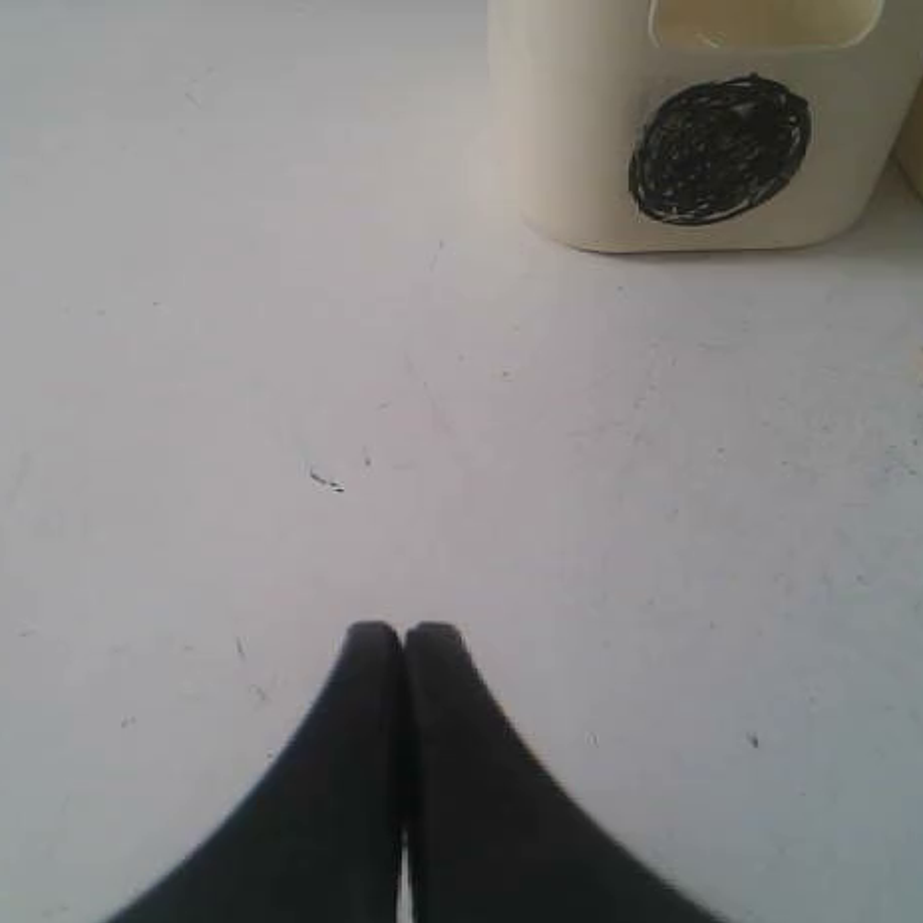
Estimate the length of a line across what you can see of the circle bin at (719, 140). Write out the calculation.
Physical size ≈ 15.6 cm
Opposite edges: (502, 126), (900, 126)
Size in pixels = 900 - 502 = 398 px
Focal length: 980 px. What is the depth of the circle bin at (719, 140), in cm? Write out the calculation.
Depth = focal length · physical size / size in pixels = 980 · 15.6 / 398 = 38.4 cm
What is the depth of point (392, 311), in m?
0.39
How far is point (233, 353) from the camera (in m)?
0.37
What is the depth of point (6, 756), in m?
0.25
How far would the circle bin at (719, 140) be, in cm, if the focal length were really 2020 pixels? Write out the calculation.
Depth = focal length · physical size / size in pixels = 2020 · 15.6 / 398 = 79.2 cm
